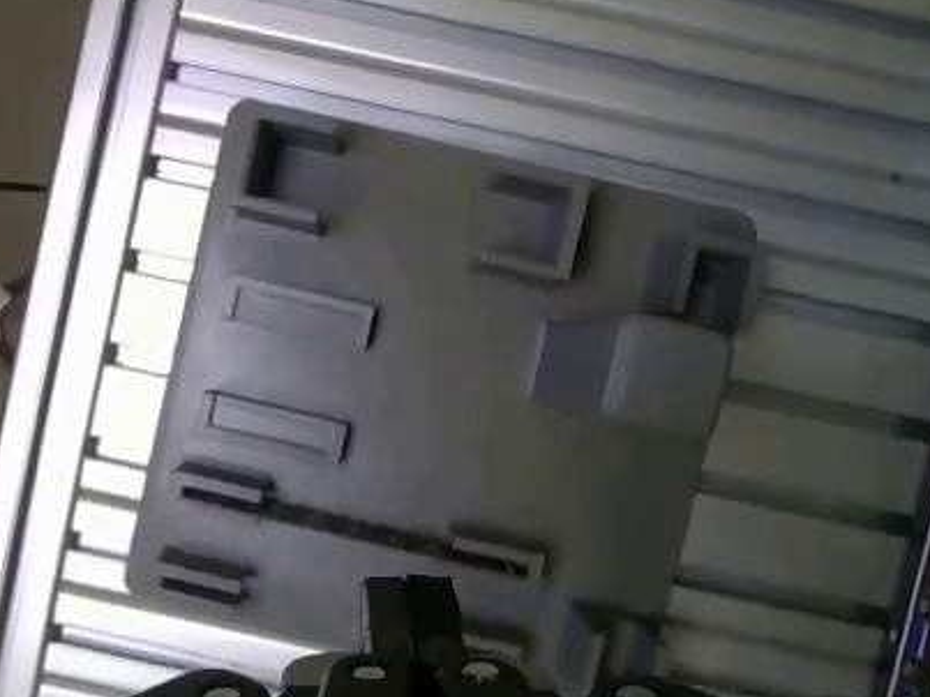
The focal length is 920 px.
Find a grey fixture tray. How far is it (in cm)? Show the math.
Pixel: (453, 358)
Edge pixels: (178, 347), (699, 468)
Span in pixels = √((699 − 178)² + (468 − 347)²) = 535 px
True span ≈ 21.5 cm
Depth = focal length × true span / span in pixels = 920 × 21.5 / 535 = 37.0 cm
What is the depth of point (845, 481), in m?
0.369
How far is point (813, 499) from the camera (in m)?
0.370
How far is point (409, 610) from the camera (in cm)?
15.6
